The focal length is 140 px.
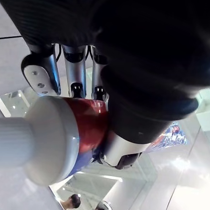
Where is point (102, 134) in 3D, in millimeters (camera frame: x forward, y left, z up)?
(78, 1, -17)

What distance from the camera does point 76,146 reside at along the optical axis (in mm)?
66

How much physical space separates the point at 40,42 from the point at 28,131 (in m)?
0.05

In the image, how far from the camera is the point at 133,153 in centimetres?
8.6

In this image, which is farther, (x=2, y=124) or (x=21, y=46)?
(x=21, y=46)

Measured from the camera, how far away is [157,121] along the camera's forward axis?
2.51 inches

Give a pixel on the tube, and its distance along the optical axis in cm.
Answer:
[89,128], 7.2 cm

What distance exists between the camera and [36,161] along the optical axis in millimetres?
65

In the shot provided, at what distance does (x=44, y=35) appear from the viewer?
6.9 cm

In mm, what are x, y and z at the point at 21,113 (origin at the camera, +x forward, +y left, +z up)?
(484, 292, -31)

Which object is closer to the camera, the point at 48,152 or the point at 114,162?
the point at 48,152

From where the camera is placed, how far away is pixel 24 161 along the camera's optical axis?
0.06 m

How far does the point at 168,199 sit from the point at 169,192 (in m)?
0.05

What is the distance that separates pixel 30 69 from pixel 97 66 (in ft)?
0.17

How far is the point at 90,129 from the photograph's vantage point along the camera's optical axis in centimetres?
7.3

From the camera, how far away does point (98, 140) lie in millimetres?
76

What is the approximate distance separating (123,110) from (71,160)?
0.03 m

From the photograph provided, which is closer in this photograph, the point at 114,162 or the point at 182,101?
the point at 182,101
